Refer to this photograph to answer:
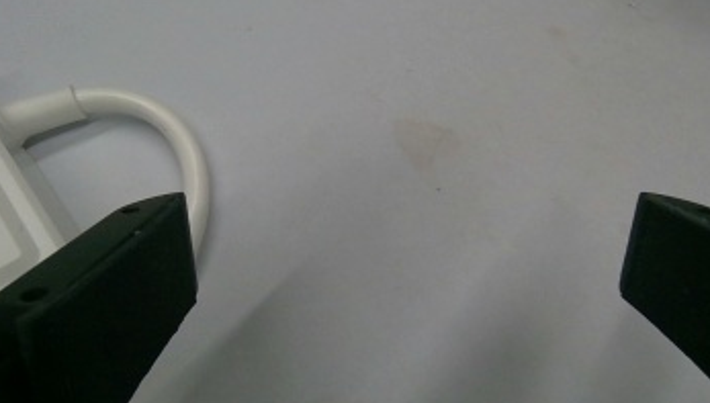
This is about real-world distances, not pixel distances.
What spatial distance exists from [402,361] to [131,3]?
6.38 inches

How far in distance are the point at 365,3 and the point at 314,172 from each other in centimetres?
8.7

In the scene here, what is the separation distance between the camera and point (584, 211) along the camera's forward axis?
13.2 centimetres

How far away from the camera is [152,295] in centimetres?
7.5

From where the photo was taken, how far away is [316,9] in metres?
0.176

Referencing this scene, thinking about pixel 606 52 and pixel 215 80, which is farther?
pixel 606 52

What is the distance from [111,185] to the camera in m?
0.128

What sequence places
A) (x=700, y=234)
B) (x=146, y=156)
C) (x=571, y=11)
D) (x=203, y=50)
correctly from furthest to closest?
(x=571, y=11)
(x=203, y=50)
(x=146, y=156)
(x=700, y=234)

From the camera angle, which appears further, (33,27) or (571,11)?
(571,11)

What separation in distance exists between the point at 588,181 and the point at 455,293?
2.42 inches

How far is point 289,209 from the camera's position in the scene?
0.417 feet

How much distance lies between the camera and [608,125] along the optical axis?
0.152 m

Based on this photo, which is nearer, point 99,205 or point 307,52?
point 99,205

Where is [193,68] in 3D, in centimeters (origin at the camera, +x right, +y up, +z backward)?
(-5.5, 4.5, -15.5)

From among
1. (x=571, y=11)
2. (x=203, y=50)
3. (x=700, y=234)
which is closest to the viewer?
(x=700, y=234)

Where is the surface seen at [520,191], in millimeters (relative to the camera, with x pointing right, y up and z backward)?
(51, 3, -135)

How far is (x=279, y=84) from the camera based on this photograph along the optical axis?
0.501ft

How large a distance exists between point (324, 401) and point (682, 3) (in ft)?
0.759

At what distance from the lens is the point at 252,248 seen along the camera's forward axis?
0.120m

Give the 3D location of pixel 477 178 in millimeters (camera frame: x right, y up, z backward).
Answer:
(38, 7, -136)

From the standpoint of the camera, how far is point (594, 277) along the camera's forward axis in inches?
4.75

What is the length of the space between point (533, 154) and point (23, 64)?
6.72 inches
